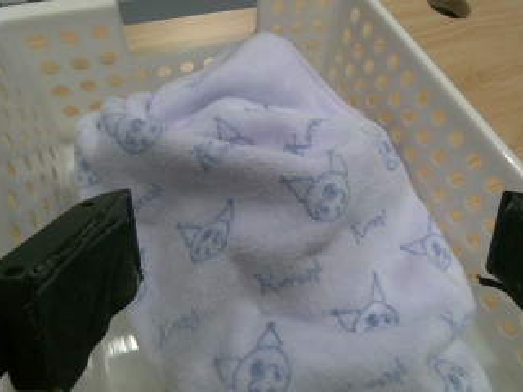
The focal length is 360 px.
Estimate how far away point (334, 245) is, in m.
0.14
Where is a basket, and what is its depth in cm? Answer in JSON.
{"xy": [53, 61], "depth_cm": 18.7}
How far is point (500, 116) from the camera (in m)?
0.30
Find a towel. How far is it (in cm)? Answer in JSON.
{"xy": [303, 296], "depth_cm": 13.3}
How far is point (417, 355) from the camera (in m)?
0.12
